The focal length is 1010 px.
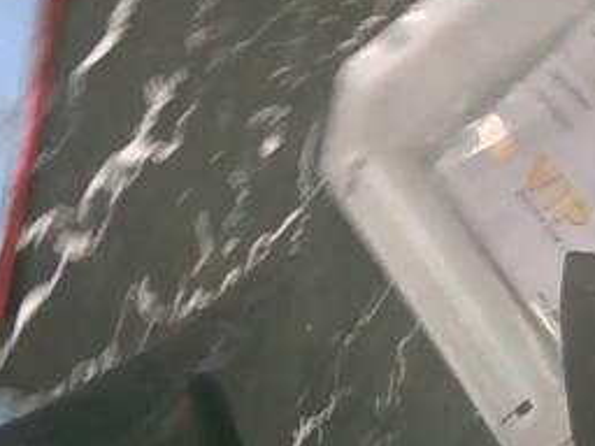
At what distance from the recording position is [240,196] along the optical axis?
0.40 m

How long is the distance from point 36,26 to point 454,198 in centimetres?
20.5

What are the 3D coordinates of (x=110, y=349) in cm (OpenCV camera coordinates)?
(-7.2, 5.0, 42.2)

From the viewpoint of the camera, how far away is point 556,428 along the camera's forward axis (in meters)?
0.28

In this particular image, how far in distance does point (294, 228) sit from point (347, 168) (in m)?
0.07

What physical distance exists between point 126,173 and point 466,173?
5.87 inches

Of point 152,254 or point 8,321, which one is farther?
point 8,321

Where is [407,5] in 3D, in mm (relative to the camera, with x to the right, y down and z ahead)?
(41, -81, 369)

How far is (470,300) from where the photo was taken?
30.6cm

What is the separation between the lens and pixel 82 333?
0.43m

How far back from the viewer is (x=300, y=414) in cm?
38.0

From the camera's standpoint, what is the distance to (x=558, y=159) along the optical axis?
327 mm

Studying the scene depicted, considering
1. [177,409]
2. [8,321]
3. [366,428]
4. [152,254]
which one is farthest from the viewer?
[8,321]

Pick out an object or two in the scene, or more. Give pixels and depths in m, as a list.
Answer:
- tray [389, 105]: 0.306 m

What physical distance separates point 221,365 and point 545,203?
246 mm

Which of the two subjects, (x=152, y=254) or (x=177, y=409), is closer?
(x=177, y=409)

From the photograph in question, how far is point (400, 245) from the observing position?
32.0cm

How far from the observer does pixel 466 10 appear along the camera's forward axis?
27.7 cm
